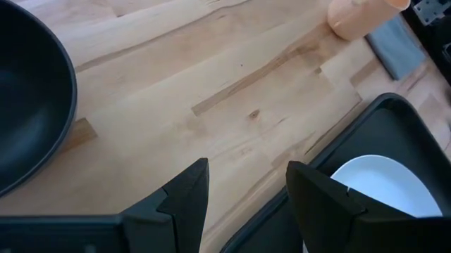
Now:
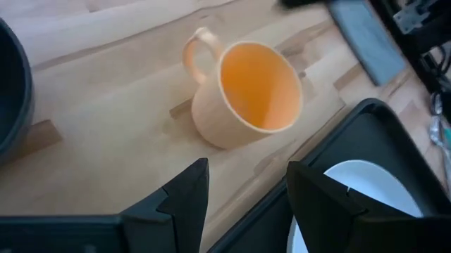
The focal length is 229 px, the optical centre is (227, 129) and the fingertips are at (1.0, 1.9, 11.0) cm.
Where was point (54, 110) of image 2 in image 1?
[90, 109]
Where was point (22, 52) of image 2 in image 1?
[69, 59]
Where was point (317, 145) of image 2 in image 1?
[334, 139]
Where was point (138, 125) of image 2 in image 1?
[164, 122]
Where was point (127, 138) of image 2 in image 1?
[154, 135]
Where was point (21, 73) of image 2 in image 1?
[68, 78]
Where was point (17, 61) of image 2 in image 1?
[65, 68]
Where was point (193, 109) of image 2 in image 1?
[214, 106]
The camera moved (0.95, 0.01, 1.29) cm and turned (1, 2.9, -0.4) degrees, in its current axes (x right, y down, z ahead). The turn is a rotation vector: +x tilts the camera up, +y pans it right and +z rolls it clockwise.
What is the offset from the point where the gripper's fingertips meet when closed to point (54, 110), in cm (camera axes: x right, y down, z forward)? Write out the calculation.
Same point in image 1: (90, 109)
Lens distortion: small
Corrected for the turn = (90, 109) rotated by (-1, -2.9, 0.4) degrees = (74, 111)
Parallax in x = 74 − 54 = 20 px
Pixels from centre = 74 − 227 = -153 px
Depth = (focal length × move right − pixels from centre × move ahead) ÷ parallax = (229 × 0.95 − (-153) × 1.29) ÷ 20 = (217.55 − (-197.37)) ÷ 20 = 414.92 ÷ 20 = 20.7 cm
Right of the camera ≈ -15.8 cm
Down from the camera ≈ -1.7 cm
Offset = (right, down, depth) − fingertips = (-15.8, -1.7, 20.7) − (1.0, 1.9, 11.0) = (-16.8, -3.6, 9.7) cm
Between the fingers? no
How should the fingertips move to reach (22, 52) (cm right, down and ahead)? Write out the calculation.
Same point in image 1: (69, 59)
Lens distortion: small
Corrected for the turn = (69, 59) rotated by (-1, -2.9, 0.4) degrees = (53, 60)
Parallax in x = 53 − 22 = 31 px
Pixels from centre = 53 − 227 = -174 px
Depth = (focal length × move right − pixels from centre × move ahead) ÷ parallax = (229 × 0.95 − (-174) × 1.29) ÷ 31 = (217.55 − (-224.46)) ÷ 31 = 442.01 ÷ 31 = 14.3 cm
Right of the camera = (x − centre x) × depth ÷ focal length = (22 − 227) × 14.3 ÷ 229 = -12.8 cm
Down from the camera = (y − centre y) × depth ÷ focal length = (52 − 129) × 14.3 ÷ 229 = -4.8 cm
Offset = (right, down, depth) − fingertips = (-12.8, -4.8, 14.3) − (1.0, 1.9, 11.0) = (-13.8, -6.7, 3.3) cm
Between the fingers? no
